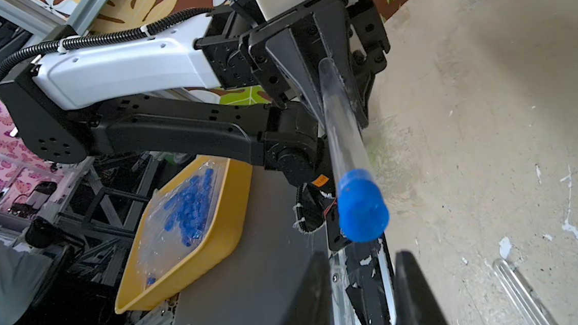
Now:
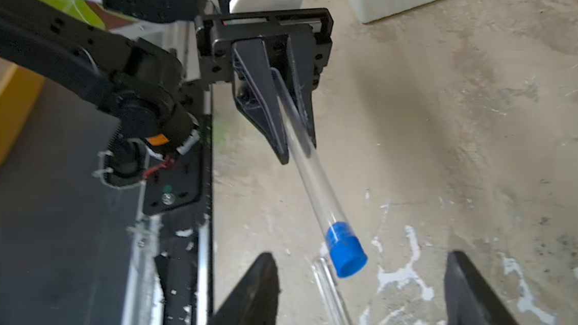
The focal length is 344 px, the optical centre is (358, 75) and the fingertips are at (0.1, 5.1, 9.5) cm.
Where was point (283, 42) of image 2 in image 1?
[313, 22]
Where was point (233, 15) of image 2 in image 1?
[267, 23]
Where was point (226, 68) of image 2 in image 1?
[278, 75]
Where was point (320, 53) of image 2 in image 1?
[370, 23]
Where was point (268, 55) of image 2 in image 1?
[297, 41]
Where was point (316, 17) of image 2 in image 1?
out of view
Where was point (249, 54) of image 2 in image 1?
[279, 47]
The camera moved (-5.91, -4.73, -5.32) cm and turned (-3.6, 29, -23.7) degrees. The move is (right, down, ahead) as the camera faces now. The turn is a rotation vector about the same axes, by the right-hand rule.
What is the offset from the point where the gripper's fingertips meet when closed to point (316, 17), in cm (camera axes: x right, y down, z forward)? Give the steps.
In image 1: out of view, so can't triangulate
Depth ≈ 27.3 cm
Right of the camera ≈ -3.4 cm
Down from the camera ≈ -4.3 cm
From the fingertips = (right, down, depth) − fingertips = (-3.4, -4.3, 27.3) − (0.1, 5.1, 9.5) = (-3.5, -9.4, 17.8) cm
Would closing now pinch that exact spot? no
